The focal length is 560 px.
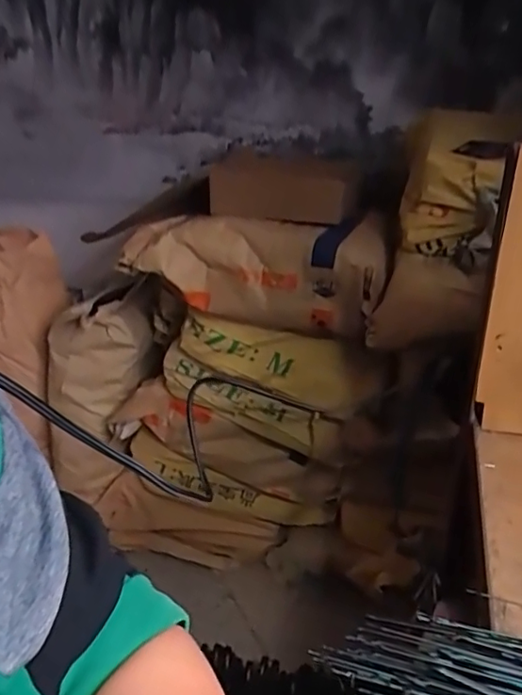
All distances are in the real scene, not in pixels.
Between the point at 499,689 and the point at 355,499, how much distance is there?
1036mm

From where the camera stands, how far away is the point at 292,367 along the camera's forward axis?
1.159m

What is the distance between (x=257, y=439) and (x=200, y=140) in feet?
2.751

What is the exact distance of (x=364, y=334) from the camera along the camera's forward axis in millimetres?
1006

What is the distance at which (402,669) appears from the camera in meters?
0.328

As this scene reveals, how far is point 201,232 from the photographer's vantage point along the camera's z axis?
112.6cm

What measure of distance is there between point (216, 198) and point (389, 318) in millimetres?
754

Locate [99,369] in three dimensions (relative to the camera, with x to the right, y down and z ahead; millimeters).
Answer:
(-412, 56, 1426)

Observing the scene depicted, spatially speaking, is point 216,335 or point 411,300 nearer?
point 411,300

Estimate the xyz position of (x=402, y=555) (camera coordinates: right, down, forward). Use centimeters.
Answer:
(31.4, 46.0, 123.9)

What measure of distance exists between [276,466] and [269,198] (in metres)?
0.660

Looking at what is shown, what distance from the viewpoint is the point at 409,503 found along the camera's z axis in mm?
1259

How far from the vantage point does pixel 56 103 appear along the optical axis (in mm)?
1667

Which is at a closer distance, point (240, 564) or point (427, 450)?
point (427, 450)

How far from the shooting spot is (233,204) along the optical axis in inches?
60.07

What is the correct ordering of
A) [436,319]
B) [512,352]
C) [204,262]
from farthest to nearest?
[204,262] → [436,319] → [512,352]

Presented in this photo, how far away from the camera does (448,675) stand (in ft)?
1.049

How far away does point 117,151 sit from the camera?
165.3 centimetres

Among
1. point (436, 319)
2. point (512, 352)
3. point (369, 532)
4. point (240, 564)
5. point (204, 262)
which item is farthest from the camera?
point (240, 564)

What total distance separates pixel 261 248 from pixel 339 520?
0.678 meters

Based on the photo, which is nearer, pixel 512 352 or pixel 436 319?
pixel 512 352

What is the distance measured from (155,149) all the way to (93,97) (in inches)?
9.85

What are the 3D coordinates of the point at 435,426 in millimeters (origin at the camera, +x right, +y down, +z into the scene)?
(323, 146, 1035)
